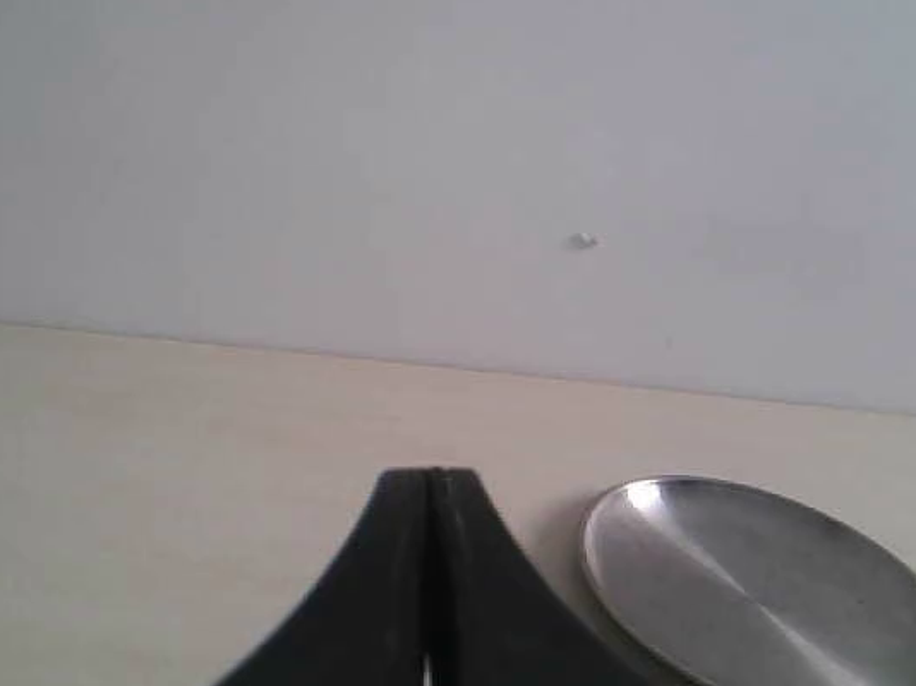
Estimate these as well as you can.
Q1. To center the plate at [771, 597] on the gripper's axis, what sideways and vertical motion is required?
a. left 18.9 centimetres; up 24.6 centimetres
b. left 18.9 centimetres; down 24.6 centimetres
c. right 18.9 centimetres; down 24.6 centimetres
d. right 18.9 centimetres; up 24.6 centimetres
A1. c

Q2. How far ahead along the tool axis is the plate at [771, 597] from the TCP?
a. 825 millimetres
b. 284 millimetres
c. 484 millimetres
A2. b

